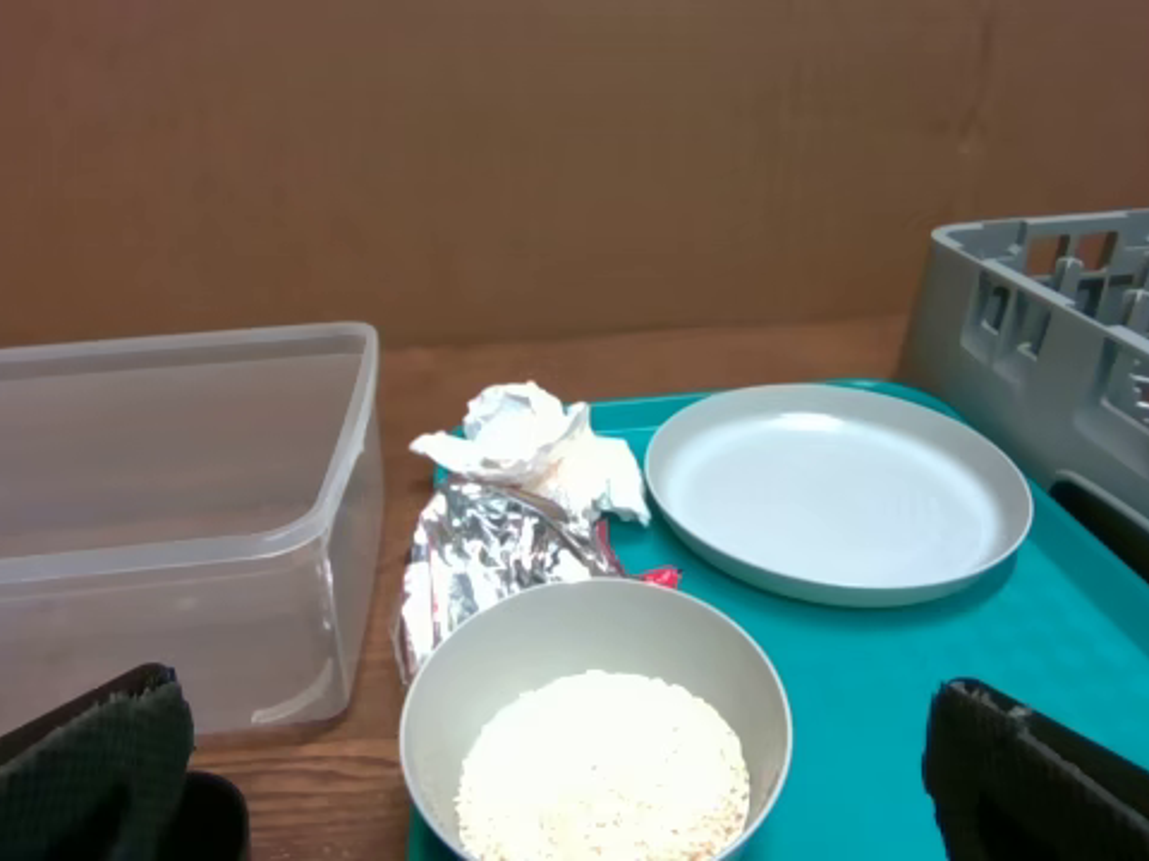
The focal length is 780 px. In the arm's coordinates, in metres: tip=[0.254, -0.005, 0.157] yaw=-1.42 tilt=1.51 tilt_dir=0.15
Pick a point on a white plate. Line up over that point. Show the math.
White plate: pixel (836, 493)
Where the gripper would land: below the image
Offset right in the image ≈ 0.142 m
Offset up in the image ≈ 0.279 m
Image right, in the arm's axes = (cos(yaw), sin(yaw)) = (cos(-1.42), sin(-1.42)) = (0.150, -0.989)
Image up, in the arm's axes = (-sin(yaw), cos(yaw)) = (0.989, 0.150)
Move = offset right · image right + offset up · image up = 0.142 · (0.150, -0.989) + 0.279 · (0.989, 0.150) = (0.297, -0.099) m
Goal = tip + move = (0.254, -0.005) + (0.297, -0.099) = (0.551, -0.104) m
Distance to move = √(0.297² + (-0.099)²) = 0.313 m
Lined up before moving (within 0.02 m)? 0.313 ≥ 0.02, so no
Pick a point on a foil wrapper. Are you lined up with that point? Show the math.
Foil wrapper: pixel (501, 541)
Where the gripper would land: below the image
Offset right in the image ≈ -0.029 m
Offset up in the image ≈ 0.194 m
Image right, in the arm's axes = (cos(yaw), sin(yaw)) = (cos(-1.42), sin(-1.42)) = (0.150, -0.989)
Image up, in the arm's axes = (-sin(yaw), cos(yaw)) = (0.989, 0.150)
Move = offset right · image right + offset up · image up = -0.029 · (0.150, -0.989) + 0.194 · (0.989, 0.150) = (0.188, 0.058) m
Goal = tip + move = (0.254, -0.005) + (0.188, 0.058) = (0.442, 0.053) m
Distance to move = √(0.188² + 0.058²) = 0.197 m
Lined up (within 0.02 m)? 0.197 ≥ 0.02, so no
